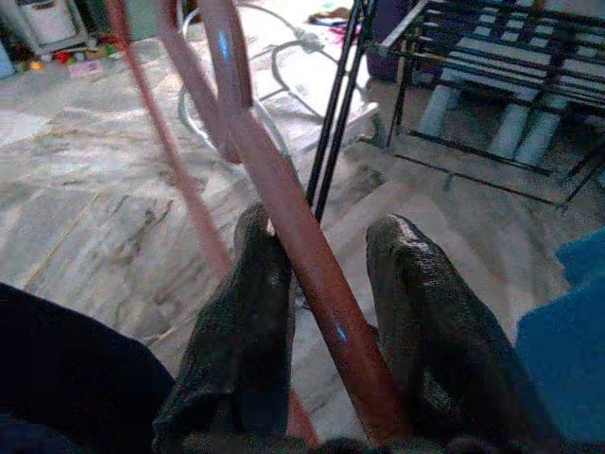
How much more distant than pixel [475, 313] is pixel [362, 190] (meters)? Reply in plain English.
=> The gap is 1.075 metres.
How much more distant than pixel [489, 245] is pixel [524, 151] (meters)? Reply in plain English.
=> The gap is 0.186 metres.
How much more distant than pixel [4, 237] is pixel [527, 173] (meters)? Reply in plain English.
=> The gap is 0.216 metres.
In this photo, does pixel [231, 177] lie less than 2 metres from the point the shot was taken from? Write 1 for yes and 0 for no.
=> 1
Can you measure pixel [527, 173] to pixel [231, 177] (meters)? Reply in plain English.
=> Estimated: 0.926 metres.
